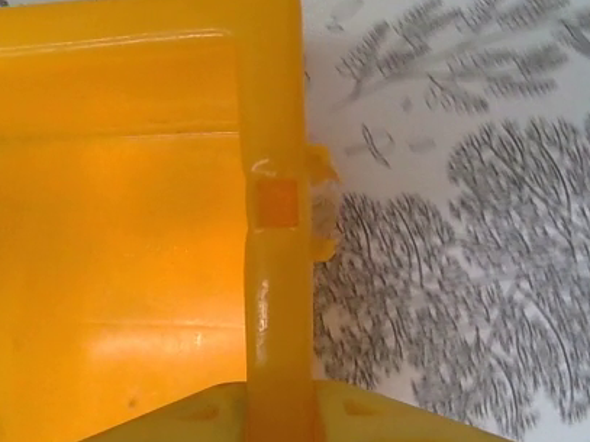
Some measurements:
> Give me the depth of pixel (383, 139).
About 15.9 centimeters.
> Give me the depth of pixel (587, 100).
About 15.2 centimeters.
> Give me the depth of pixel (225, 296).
About 15.6 centimeters.
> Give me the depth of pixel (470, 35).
About 15.6 centimeters.
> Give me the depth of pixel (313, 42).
About 16.2 centimeters.
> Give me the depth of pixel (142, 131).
About 15.0 centimeters.
